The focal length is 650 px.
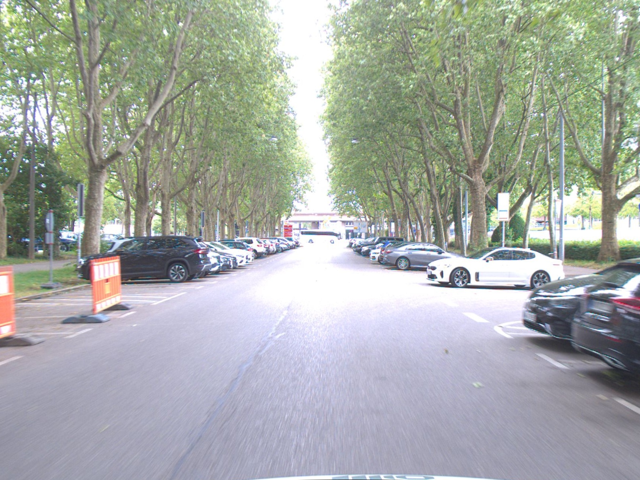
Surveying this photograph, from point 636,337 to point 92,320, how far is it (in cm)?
939

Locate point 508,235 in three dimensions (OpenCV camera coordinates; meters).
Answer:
(16.16, -0.39, 54.74)

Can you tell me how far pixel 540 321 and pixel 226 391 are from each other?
509 cm

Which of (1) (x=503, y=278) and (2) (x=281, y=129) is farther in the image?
(2) (x=281, y=129)

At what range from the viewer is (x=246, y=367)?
7780mm

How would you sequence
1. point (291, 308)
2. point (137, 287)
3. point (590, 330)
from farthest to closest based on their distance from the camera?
point (137, 287), point (291, 308), point (590, 330)

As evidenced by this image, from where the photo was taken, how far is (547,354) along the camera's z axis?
346 inches

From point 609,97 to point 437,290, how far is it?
21.3 meters

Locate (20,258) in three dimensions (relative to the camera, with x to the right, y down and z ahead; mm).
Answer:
(-17490, 1032, 38591)

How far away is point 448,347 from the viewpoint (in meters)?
9.24

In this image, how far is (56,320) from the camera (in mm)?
13136

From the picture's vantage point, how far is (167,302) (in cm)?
1634

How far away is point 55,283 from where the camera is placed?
78.9 ft

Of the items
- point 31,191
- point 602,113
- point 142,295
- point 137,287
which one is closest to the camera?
point 142,295

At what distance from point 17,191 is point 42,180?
2.29 meters

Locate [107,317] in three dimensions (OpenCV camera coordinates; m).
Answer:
(-4.05, 1.40, 12.55)

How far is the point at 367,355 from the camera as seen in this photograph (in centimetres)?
861

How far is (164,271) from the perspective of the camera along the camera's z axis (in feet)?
77.5

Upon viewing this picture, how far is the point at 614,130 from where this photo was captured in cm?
3494

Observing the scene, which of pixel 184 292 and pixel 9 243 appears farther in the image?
pixel 9 243

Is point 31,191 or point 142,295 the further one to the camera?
point 31,191

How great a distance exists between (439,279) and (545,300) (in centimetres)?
1266

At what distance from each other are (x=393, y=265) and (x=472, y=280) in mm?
11792
